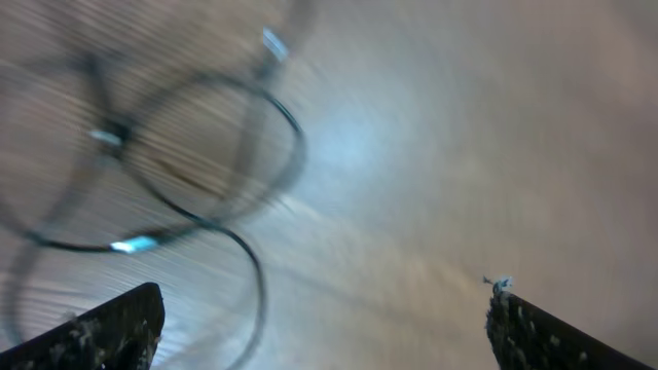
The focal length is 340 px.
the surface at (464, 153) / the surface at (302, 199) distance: 19 cm
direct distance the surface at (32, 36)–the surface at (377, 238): 35 cm
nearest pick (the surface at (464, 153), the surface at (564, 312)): the surface at (464, 153)
